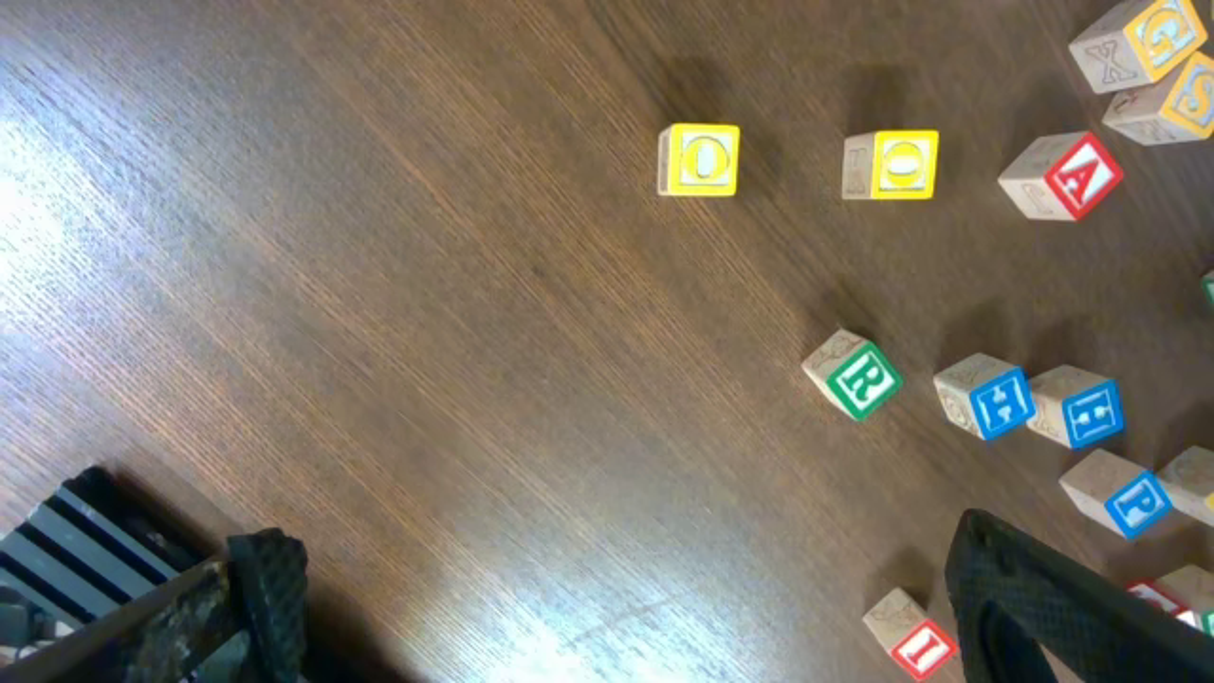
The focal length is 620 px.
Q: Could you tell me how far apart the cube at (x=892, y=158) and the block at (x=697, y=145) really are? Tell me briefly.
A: roughly 0.090 m
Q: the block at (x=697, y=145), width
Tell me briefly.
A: Somewhere near 0.035 m.
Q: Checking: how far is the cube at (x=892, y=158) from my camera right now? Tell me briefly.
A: About 0.278 m.
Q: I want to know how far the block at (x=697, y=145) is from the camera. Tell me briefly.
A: Depth: 0.269 m.
